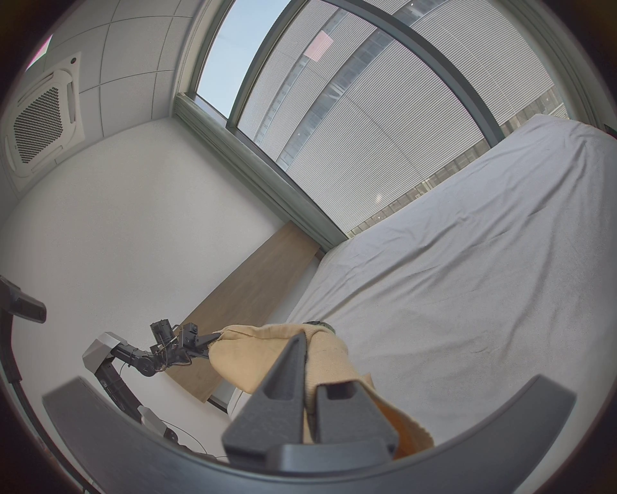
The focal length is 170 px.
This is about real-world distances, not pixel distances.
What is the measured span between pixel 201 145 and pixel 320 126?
1.337 metres

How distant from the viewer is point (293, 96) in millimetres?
1010

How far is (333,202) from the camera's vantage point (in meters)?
1.404

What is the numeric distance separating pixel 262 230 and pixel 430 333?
1.368 metres

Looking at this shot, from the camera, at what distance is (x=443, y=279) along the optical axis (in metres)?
0.397

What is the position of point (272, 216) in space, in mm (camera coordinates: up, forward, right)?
(299, 1577, -342)

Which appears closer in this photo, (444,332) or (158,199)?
(444,332)

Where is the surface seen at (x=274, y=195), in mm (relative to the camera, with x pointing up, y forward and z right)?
(468, 1436, -302)

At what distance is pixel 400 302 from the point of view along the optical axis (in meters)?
0.476

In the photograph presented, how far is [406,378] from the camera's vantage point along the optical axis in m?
0.281

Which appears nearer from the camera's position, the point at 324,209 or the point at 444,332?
the point at 444,332

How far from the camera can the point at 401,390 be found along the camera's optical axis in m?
0.264

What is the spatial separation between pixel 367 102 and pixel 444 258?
1.062 metres

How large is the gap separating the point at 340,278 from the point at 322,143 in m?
1.004

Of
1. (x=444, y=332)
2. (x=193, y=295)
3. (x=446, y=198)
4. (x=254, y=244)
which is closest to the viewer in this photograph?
(x=444, y=332)

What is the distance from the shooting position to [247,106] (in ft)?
3.973

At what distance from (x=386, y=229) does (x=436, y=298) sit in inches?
26.15

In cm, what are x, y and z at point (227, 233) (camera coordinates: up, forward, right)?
(11.2, 125.1, -64.3)

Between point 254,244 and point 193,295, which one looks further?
point 254,244

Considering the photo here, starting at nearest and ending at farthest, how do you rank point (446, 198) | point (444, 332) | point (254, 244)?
1. point (444, 332)
2. point (446, 198)
3. point (254, 244)

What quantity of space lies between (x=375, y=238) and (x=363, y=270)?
0.960 feet

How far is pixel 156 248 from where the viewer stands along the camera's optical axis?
35.66 inches

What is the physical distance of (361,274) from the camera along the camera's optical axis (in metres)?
0.803
